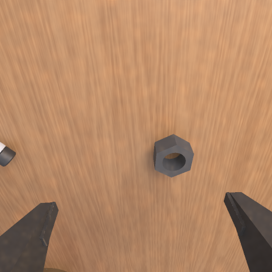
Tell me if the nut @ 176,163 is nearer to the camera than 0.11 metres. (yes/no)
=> No
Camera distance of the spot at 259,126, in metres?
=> 0.190
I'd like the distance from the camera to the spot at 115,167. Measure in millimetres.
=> 212
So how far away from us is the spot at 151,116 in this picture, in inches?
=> 7.2
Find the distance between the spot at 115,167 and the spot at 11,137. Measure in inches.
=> 3.8
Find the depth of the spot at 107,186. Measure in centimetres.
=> 22.7
